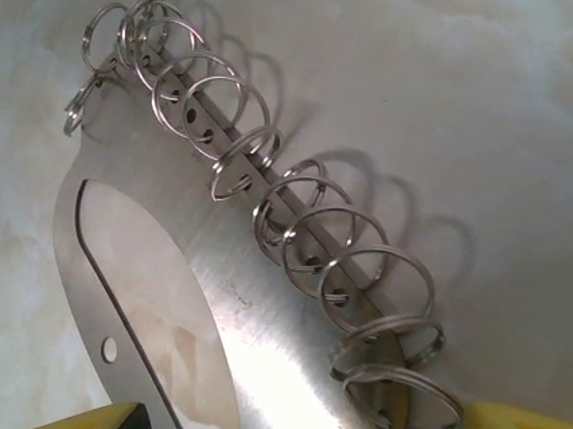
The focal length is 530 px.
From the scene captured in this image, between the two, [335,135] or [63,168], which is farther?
[63,168]

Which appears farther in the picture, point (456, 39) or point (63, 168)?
point (63, 168)

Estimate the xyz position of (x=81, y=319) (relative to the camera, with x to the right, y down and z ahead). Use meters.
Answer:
(-0.066, 0.034, 0.172)

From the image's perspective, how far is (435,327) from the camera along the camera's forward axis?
10.4cm

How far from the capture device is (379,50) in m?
0.122

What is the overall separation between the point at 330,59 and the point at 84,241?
0.103 meters

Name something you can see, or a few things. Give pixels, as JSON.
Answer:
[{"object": "keyring", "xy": [276, 357]}, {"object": "little rings", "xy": [276, 203]}]

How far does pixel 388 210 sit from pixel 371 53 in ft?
0.123

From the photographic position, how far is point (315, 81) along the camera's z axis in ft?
0.430

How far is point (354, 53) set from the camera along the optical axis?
0.125 m

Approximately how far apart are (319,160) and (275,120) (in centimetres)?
1.9

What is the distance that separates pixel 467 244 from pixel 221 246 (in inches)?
2.56

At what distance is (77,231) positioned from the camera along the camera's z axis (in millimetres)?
180

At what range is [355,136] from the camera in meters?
0.122

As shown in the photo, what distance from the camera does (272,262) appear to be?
5.11 inches

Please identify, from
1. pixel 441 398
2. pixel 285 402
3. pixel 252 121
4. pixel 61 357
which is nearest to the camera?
pixel 441 398

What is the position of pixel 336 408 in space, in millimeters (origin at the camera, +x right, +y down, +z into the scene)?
(11, 42, 113)

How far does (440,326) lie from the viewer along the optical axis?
103mm
